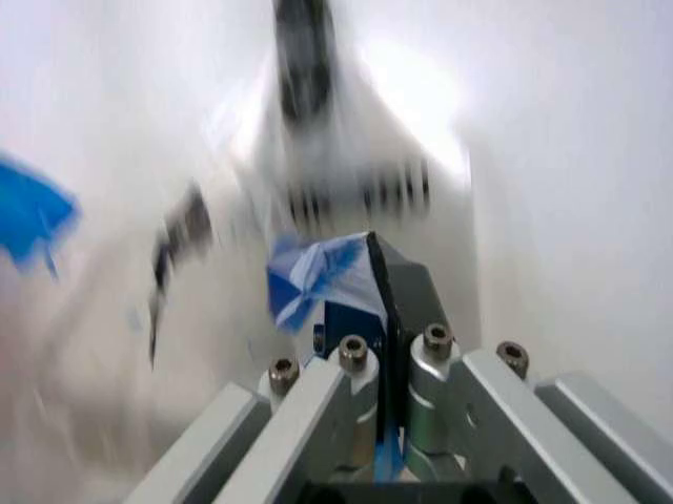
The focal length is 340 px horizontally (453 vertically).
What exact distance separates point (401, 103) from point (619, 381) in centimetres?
34.8

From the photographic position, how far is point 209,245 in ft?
1.469

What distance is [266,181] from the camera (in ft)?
1.320

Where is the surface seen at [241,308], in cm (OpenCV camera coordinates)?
(-11.8, 5.4, 45.0)

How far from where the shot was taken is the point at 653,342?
1.191 feet

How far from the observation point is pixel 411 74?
1.164ft

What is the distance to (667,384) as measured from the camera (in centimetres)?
37.2

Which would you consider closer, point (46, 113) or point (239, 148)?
point (239, 148)

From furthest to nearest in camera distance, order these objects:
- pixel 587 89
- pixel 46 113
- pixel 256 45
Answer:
pixel 46 113, pixel 256 45, pixel 587 89

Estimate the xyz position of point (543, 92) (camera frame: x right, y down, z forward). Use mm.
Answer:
(204, -115, 324)

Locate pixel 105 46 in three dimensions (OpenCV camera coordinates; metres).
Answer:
(-0.313, -0.215, 0.472)

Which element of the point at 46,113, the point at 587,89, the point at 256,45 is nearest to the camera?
the point at 587,89

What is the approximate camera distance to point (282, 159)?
391 millimetres

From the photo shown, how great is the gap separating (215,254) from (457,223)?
11.84 inches

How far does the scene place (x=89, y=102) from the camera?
51.5 cm

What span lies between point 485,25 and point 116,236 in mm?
604

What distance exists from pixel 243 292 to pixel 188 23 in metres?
0.260

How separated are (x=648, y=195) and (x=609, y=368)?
155 mm

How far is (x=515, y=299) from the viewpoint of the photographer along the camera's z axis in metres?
0.395

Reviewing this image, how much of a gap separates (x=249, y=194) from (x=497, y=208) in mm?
284

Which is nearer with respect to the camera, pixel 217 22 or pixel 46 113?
pixel 217 22

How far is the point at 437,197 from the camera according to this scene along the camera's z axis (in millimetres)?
348

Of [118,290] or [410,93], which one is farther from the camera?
[118,290]
